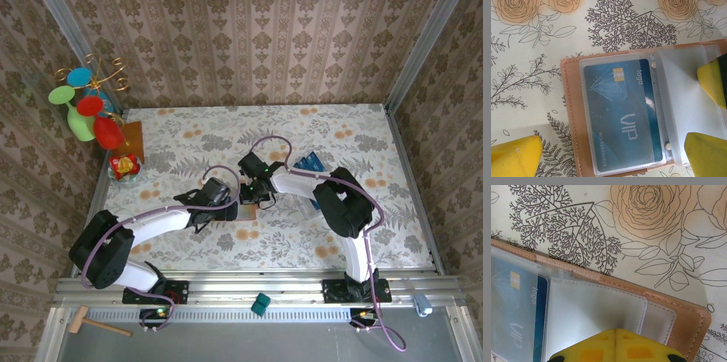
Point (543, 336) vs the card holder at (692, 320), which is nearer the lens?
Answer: the card holder at (692, 320)
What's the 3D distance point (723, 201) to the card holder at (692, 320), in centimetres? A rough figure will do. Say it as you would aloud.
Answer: five centimetres
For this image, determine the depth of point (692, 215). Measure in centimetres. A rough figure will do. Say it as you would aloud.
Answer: seven centimetres
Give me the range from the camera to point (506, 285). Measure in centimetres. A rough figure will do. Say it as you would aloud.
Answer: twelve centimetres
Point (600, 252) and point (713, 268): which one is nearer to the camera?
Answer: point (713, 268)
